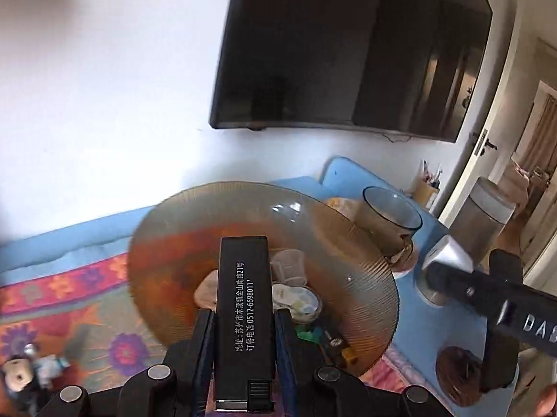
To grasp the black lighter, what opening width is needed, in cm? Answer: 2.3cm
Along the viewing direction, how far away is the black lighter, in cm? Answer: 12.0cm
How much distance lies between the plug at column 447, row 253 and the black lighter at column 245, row 300, point to point, in cm? Answer: 13.4cm
